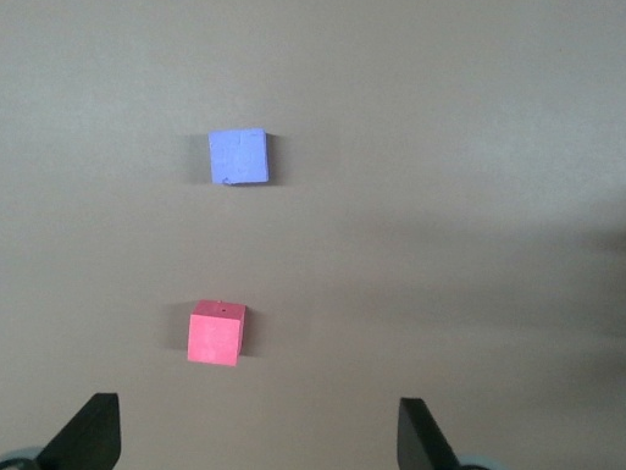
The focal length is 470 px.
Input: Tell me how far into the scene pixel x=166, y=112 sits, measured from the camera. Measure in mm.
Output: Looks like 575 mm.
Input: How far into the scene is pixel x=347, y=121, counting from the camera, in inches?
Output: 23.1 in, roughly.
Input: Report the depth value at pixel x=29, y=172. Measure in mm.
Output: The camera is 577 mm from pixel x=29, y=172.
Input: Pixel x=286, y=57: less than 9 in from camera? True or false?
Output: false
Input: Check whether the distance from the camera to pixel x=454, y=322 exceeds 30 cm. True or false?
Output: true
